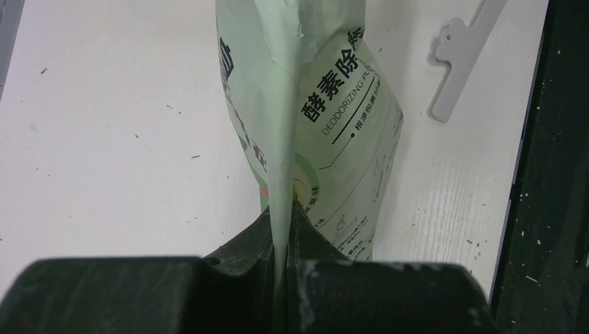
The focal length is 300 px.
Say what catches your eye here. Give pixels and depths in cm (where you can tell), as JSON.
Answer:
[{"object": "film", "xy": [333, 104]}, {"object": "clip", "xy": [462, 56], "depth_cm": 30.4}]

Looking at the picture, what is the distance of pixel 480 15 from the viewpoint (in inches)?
12.03

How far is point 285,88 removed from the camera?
101mm

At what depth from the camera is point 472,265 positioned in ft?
0.970

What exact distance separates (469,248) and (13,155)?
621 millimetres

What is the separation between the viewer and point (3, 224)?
1.441 ft

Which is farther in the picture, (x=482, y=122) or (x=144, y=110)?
(x=144, y=110)

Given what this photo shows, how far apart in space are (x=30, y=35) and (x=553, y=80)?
68.8cm

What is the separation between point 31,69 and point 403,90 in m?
0.535

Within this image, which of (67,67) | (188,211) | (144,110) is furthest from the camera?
(67,67)

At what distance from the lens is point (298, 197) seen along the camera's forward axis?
153 millimetres

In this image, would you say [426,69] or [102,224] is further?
[102,224]

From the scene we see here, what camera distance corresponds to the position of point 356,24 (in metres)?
0.143

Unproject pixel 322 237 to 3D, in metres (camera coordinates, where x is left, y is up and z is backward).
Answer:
(-0.008, -0.021, -0.094)

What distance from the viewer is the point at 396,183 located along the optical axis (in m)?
0.318

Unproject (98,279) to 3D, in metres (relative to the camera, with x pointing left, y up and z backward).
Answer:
(0.022, -0.012, -0.033)

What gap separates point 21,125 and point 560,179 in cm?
68.8

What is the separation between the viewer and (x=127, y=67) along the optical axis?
409 millimetres
